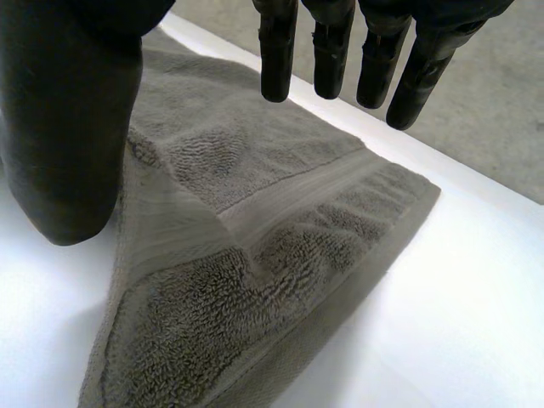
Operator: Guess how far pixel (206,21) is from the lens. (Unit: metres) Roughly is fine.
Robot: 0.82 meters
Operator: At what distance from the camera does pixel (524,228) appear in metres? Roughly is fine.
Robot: 0.45 meters
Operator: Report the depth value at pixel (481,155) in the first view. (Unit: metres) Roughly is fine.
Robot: 0.58 meters
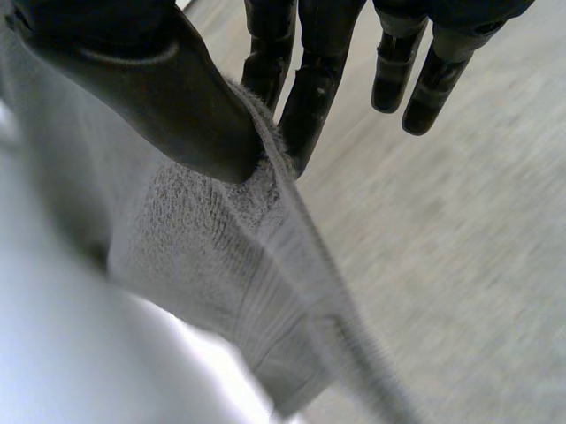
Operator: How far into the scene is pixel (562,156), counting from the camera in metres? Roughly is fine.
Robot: 0.50 meters
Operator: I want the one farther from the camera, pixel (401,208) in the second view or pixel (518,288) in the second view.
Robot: Pixel (401,208) in the second view
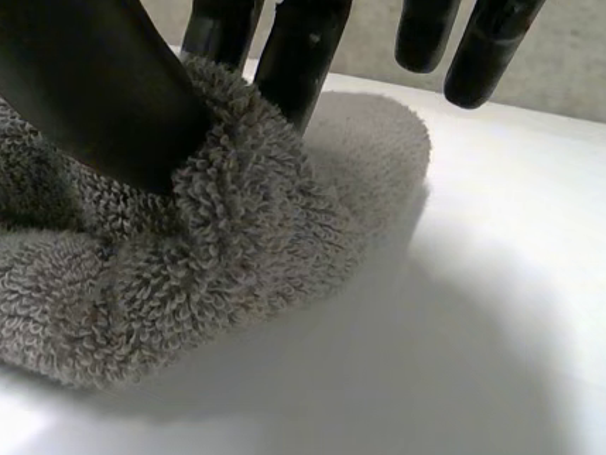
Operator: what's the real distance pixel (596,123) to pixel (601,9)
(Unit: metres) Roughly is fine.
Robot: 0.11 meters
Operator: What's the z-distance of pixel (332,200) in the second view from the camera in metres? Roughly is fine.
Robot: 0.63 meters
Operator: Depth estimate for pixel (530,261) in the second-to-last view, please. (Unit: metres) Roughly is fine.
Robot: 0.49 meters
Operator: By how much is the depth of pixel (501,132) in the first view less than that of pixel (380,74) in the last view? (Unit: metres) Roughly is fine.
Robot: 0.14 meters
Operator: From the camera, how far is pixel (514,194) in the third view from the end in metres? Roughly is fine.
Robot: 0.54 meters
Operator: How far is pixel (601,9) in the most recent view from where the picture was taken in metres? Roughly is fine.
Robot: 0.59 meters
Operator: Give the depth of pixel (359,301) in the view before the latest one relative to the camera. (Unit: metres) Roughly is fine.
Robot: 0.58 meters
